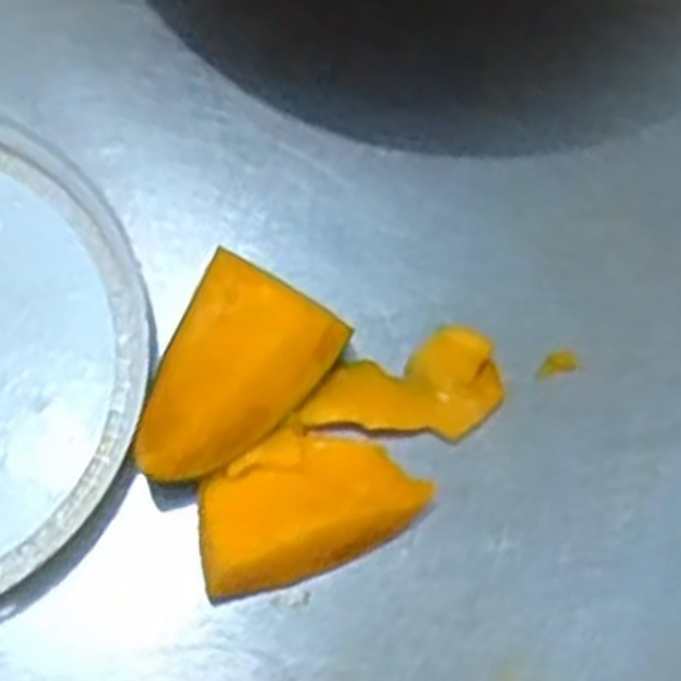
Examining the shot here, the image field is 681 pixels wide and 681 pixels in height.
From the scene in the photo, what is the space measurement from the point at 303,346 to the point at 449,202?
95 millimetres

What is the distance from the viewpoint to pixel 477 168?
1.699 ft

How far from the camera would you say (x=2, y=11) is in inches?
20.53

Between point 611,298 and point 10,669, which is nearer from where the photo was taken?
point 10,669

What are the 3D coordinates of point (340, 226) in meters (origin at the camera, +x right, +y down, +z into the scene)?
(-0.001, -0.045, 0.507)

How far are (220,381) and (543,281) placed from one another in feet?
0.442

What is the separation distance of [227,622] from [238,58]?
22.8 centimetres

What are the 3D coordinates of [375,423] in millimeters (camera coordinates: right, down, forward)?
(13, 31, 474)

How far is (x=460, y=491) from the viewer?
18.35 inches

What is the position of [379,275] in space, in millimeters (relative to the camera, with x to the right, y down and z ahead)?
(15, -25, 500)

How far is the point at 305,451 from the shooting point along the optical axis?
1.515 feet

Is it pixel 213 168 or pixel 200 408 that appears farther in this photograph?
pixel 213 168

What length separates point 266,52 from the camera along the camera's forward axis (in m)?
0.524

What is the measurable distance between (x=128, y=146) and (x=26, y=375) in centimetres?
10.2

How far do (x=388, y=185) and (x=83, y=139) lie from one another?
122mm

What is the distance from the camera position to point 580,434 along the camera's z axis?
481 mm

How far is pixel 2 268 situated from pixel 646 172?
255 mm

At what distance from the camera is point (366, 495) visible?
0.452 m

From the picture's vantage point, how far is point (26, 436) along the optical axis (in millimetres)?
466

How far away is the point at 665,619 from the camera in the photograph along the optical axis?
46.4cm
